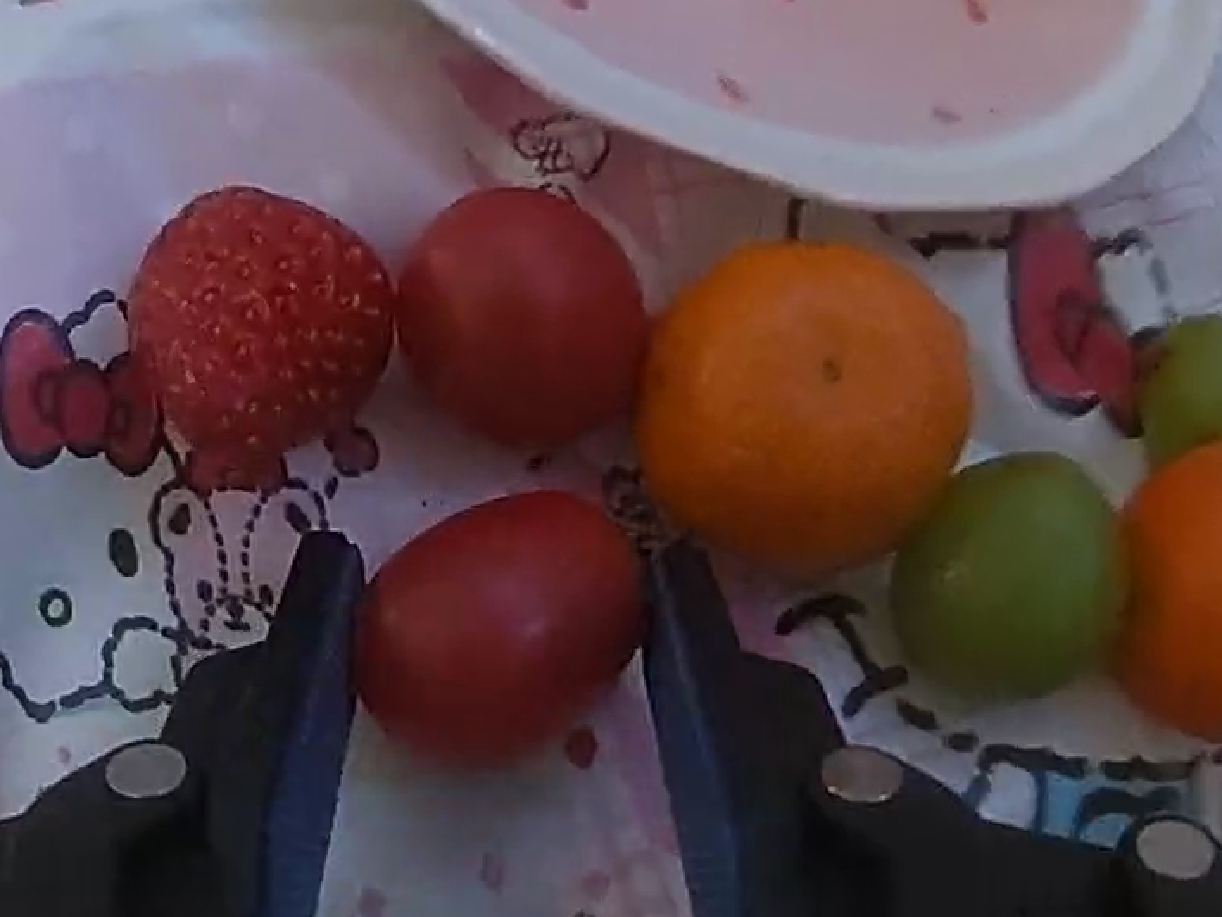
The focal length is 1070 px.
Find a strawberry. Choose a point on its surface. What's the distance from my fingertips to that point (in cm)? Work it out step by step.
Where the fingertips would meet: at (496, 581), depth ≈ 13.1 cm
Strawberry: at (256, 306), depth ≈ 11.7 cm
Forward = object depth − fingertip depth = 11.7 − 13.1 = -1.4 cm
Right of the fingertips ≈ -2.7 cm
Down from the fingertips ≈ -3.4 cm
Distance = √(forward² + right² + down²) = √((-1.4)² + (-2.7)² + (-3.4)²) = 4.6 cm
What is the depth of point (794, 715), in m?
0.09
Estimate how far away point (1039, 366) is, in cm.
15.4
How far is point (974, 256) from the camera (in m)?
0.16
